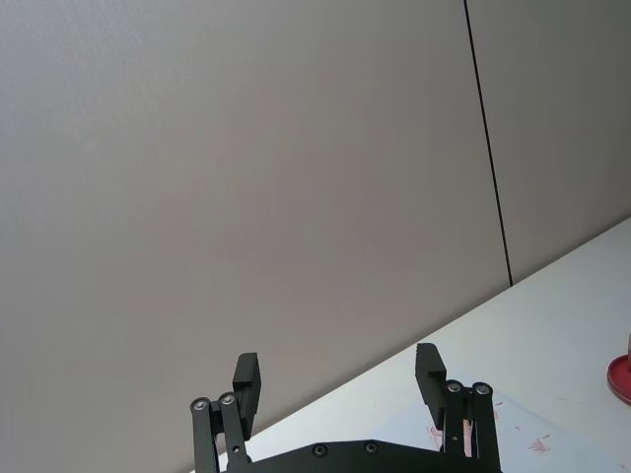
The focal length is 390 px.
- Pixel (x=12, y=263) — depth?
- The z-distance from the camera to pixel (x=12, y=263) is 0.307 meters.
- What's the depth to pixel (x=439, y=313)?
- Seen from the camera, pixel (x=439, y=313) lies at a depth of 0.508 meters.
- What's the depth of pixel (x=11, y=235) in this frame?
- From the lens, pixel (x=11, y=235) is about 0.304 meters away.
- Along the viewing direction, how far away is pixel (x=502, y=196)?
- Looking through the camera, pixel (x=502, y=196) is about 0.520 meters away.
